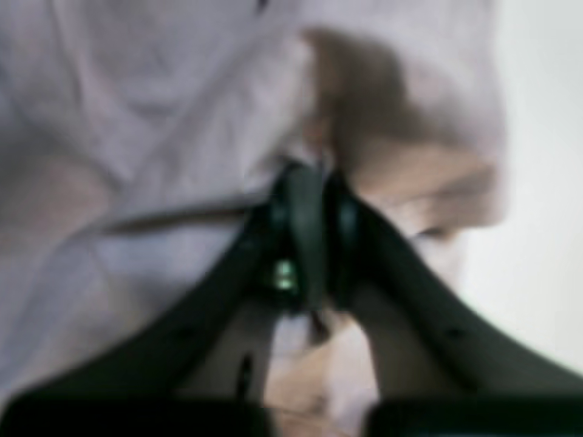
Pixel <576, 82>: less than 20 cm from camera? yes
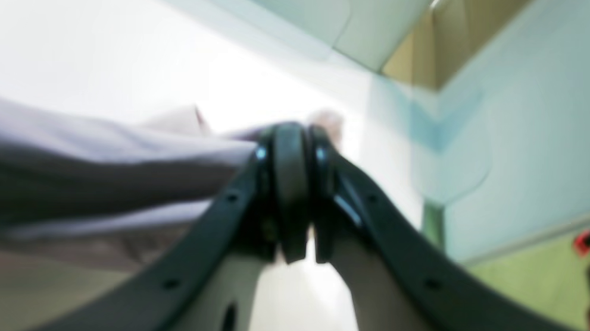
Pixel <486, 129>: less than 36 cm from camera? no
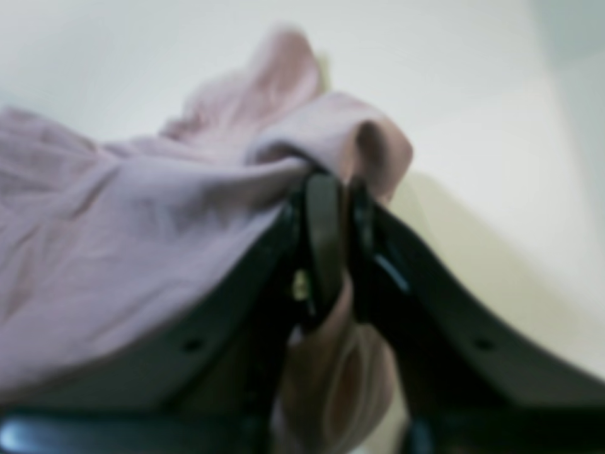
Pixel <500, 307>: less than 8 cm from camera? no
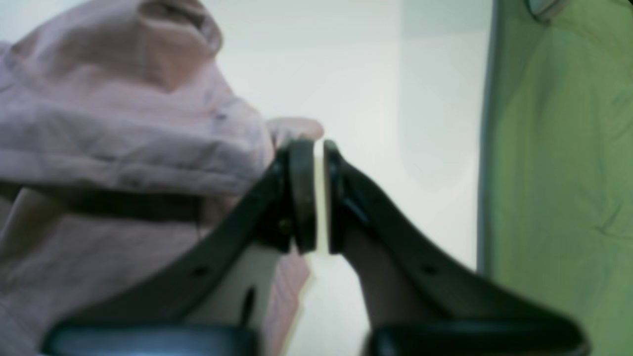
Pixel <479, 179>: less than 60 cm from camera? yes
